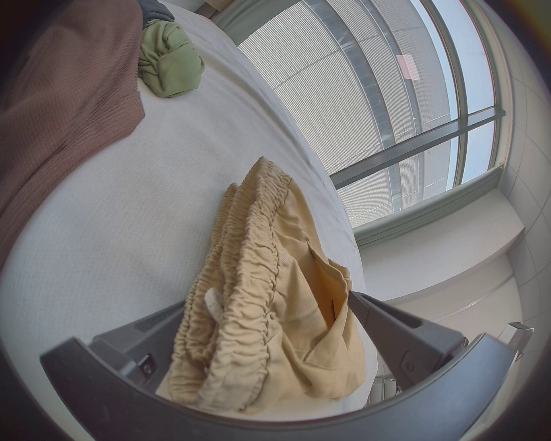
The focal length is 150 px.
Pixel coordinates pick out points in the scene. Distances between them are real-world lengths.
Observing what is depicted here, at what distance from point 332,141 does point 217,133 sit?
1.255 metres

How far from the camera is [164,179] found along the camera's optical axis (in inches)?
3.61

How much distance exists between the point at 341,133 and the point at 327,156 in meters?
0.247

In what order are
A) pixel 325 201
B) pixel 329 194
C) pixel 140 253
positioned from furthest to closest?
pixel 329 194 → pixel 325 201 → pixel 140 253

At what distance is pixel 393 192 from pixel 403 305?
1675 mm

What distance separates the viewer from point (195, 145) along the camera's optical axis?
0.125 metres

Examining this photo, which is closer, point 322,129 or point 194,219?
point 194,219

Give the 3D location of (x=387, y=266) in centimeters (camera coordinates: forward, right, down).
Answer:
(154.7, 139.7, 56.1)

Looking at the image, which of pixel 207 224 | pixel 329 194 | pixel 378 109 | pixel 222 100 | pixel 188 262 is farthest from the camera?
pixel 378 109

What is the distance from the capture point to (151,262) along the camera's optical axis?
69 millimetres

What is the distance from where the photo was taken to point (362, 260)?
69.87 inches

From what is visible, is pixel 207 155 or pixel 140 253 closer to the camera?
pixel 140 253

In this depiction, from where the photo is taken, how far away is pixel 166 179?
0.306 feet

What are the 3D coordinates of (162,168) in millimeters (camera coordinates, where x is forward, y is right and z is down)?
(93, -86, -40)

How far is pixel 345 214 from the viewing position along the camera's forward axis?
3.730 feet

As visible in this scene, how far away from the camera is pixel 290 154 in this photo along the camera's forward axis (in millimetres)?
370

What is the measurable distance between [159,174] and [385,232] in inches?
82.00

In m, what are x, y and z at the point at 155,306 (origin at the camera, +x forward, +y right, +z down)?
(0.061, -0.067, 0.048)

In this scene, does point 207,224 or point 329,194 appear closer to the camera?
point 207,224

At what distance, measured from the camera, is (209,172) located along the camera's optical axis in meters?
0.132

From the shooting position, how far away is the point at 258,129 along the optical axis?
0.849 feet

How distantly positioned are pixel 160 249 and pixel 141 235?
0.014 meters

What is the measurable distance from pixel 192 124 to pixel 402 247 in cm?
224.6
